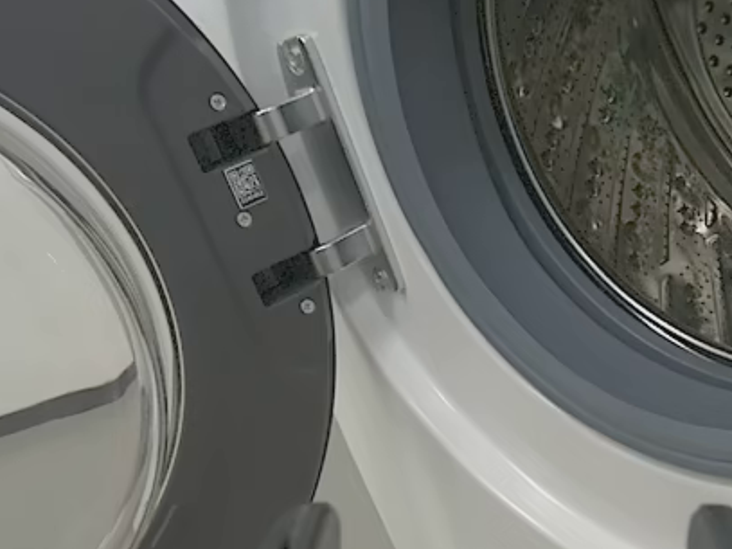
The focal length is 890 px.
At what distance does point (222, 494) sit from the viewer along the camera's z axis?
17.46 inches

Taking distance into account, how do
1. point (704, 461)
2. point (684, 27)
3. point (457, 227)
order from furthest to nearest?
point (684, 27)
point (457, 227)
point (704, 461)

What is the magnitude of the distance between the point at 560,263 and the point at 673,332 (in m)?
0.069

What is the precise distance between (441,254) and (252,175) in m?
0.097

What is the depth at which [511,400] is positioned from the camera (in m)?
0.446

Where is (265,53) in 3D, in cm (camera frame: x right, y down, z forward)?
(-4.8, -10.7, 45.9)

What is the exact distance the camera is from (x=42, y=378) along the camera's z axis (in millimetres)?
400

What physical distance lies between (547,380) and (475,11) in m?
0.176

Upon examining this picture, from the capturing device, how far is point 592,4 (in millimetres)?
590

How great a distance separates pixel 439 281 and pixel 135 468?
17.1 cm

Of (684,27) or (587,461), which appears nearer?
(587,461)

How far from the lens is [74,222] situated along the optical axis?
15.43 inches

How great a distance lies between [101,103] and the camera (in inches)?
15.97

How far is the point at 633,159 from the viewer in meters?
0.595

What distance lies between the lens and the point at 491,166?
450 mm

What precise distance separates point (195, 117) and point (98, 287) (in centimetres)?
8.8

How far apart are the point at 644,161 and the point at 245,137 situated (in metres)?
0.295

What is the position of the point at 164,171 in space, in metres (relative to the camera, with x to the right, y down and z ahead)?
(-0.089, -0.045, 0.420)

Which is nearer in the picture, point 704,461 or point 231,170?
point 704,461

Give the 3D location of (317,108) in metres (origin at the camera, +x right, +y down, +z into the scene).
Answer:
(-0.022, -0.079, 0.447)

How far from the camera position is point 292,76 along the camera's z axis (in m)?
0.448

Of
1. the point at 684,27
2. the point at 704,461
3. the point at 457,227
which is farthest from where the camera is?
the point at 684,27
